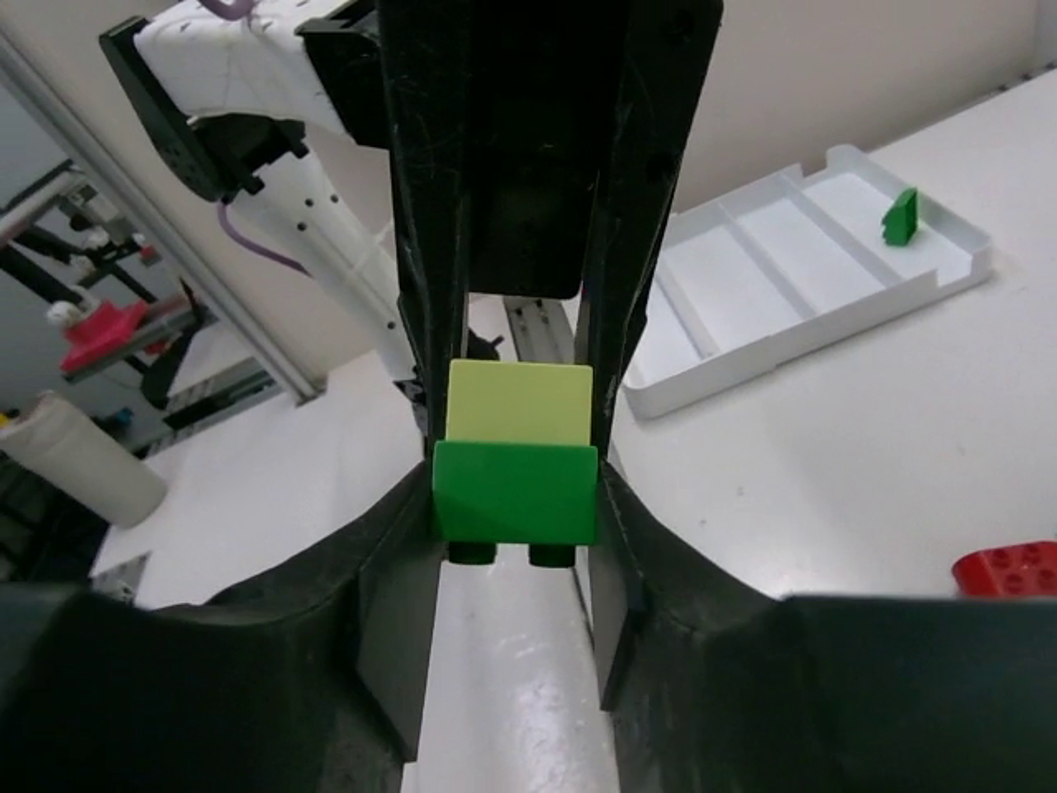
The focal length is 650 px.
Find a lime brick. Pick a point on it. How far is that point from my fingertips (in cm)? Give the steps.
Where the fingertips would meet: pixel (517, 475), depth ≈ 14.9 cm
Lime brick: pixel (501, 400), depth ≈ 14.2 cm
Ahead = object depth - fingertip depth = 14.2 - 14.9 = -0.7 cm
Right of the fingertips ≈ -0.3 cm
Down from the fingertips ≈ -1.7 cm
Total distance = √(ahead² + right² + down²) = √((-0.7)² + (-0.3)² + (-1.7)²) = 1.9 cm
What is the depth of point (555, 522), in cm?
13.2
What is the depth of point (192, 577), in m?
0.72
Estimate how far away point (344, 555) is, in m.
0.09
